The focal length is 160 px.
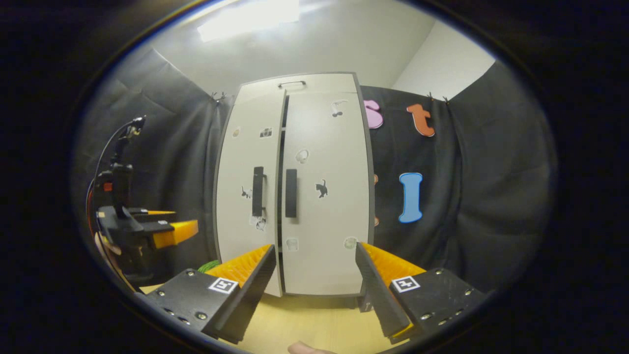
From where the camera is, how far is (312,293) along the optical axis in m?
0.400

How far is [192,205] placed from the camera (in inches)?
25.46

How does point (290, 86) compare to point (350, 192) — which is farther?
point (290, 86)

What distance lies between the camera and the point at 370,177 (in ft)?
1.475

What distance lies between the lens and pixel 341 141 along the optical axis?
463 mm

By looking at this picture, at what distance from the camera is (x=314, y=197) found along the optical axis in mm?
446

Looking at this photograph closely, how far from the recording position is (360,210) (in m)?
0.431

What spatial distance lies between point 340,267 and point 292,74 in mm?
864

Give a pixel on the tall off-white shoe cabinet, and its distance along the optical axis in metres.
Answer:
(295, 187), 0.440 metres

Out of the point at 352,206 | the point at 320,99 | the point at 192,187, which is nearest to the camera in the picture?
the point at 352,206

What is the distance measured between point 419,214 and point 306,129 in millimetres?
782

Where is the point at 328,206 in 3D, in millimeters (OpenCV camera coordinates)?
(36, 82, 439)

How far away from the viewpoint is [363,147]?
45.5cm

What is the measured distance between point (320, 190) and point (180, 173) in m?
0.784

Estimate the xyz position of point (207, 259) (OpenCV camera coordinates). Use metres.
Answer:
(-0.636, 0.520, 0.648)

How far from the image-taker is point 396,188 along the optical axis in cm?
76.9

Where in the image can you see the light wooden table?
(314, 324)

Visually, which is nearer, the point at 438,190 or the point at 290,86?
the point at 290,86

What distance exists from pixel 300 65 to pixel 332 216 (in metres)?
1.910
